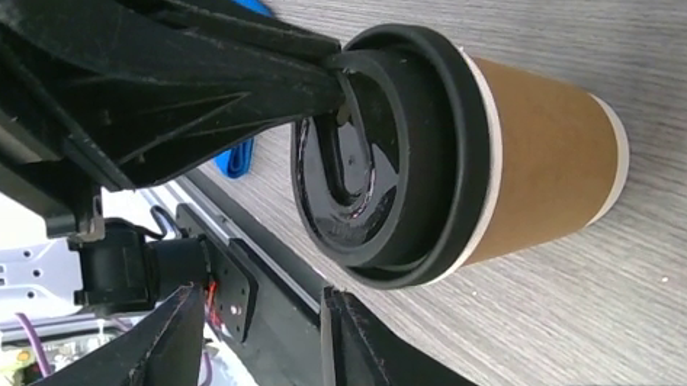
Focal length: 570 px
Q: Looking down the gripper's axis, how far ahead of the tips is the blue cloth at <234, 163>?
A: 29 cm
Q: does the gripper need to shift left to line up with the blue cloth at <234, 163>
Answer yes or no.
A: yes
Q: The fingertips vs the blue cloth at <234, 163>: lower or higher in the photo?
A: lower
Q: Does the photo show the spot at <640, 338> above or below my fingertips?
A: below
